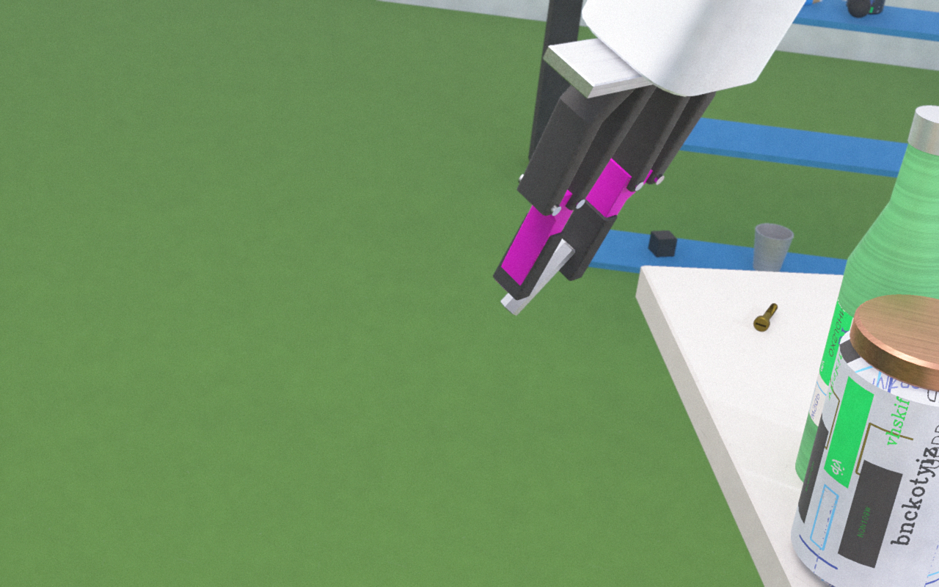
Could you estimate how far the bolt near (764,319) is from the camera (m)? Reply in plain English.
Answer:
The bolt near (764,319) sits 1.00m from the camera.
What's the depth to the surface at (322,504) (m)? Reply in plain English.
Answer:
From the look of it, the surface at (322,504) is 1.92m from the camera.
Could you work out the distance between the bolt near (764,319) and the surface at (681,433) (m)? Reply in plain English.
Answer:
Going straight from the bolt near (764,319) to the surface at (681,433) covers 1.21m.
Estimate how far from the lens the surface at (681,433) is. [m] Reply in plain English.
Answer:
The estimated depth of the surface at (681,433) from the camera is 2.18m.
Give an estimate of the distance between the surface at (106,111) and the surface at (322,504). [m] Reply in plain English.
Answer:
Measured point to point, the surface at (106,111) and the surface at (322,504) are 1.51m apart.
